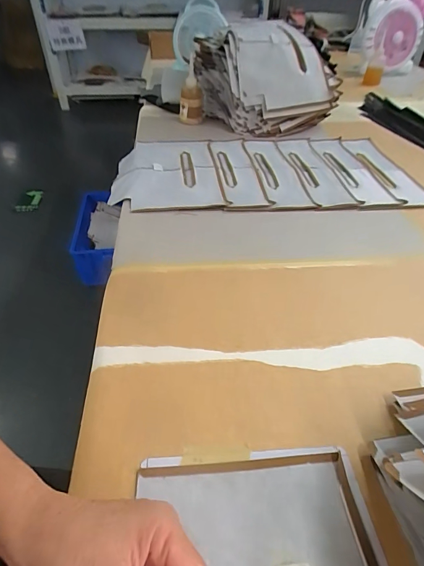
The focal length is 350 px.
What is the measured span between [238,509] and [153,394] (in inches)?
5.37

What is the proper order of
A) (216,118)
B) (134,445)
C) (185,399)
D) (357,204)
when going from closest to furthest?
1. (134,445)
2. (185,399)
3. (357,204)
4. (216,118)

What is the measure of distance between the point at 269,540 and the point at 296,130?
0.949 metres

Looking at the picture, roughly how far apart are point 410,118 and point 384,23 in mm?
542

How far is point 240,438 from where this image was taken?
0.342 m

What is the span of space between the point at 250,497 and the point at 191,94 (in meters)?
0.967

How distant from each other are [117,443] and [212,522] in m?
0.111

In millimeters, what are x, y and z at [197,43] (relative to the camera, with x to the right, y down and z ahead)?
(-40, -655, 963)

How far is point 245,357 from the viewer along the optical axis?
0.413m

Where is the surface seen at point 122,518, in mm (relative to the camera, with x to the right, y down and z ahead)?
(-53, 140, 210)

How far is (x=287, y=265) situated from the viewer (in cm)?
53.8

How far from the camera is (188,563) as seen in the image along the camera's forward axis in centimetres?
20.0

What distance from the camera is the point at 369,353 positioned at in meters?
0.422

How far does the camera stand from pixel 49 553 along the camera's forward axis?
191mm

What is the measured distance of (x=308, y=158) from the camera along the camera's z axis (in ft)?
2.848

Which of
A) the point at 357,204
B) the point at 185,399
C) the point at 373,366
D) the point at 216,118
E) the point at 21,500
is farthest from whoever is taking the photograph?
the point at 216,118

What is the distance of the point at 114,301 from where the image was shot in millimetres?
543

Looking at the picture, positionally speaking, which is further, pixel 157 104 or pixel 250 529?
pixel 157 104

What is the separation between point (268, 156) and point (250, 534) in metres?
0.753

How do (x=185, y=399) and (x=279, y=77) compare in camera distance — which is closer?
(x=185, y=399)

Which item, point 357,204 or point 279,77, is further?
point 279,77

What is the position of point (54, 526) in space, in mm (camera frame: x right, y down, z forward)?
(-90, 138, 200)

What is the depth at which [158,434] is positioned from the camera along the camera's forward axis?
34.2 cm
